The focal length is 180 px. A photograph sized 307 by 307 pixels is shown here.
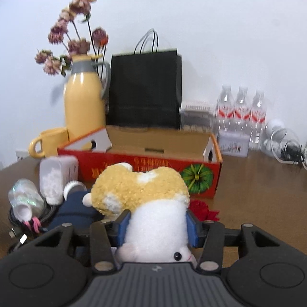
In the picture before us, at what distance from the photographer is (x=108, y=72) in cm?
50.5

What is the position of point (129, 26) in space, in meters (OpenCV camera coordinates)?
(-0.104, -0.552, 0.620)

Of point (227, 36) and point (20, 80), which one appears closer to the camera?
point (227, 36)

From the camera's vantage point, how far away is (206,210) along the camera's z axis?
0.725ft

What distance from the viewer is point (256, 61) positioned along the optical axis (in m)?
0.528

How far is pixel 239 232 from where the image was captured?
8.5cm

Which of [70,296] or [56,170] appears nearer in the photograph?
[70,296]

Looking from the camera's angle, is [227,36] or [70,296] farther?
[227,36]

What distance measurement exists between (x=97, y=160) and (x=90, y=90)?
0.967 feet

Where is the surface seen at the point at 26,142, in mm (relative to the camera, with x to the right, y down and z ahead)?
(-905, -97, 1037)

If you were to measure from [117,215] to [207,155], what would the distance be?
0.344 meters

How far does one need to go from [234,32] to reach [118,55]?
1.476ft

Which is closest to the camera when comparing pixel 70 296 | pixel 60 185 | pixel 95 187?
pixel 70 296

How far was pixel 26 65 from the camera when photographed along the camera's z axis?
0.842m

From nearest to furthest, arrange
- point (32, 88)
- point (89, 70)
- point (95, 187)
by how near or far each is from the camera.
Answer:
1. point (95, 187)
2. point (89, 70)
3. point (32, 88)

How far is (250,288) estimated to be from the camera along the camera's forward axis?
37 mm

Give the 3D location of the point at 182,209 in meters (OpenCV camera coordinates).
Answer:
(0.021, 0.041, 0.126)

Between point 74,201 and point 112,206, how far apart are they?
112 millimetres

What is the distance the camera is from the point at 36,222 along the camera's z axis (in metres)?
0.196

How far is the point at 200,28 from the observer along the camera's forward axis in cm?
55.1

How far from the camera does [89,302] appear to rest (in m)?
0.035

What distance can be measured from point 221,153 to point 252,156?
0.114m

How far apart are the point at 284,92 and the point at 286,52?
17.2 centimetres
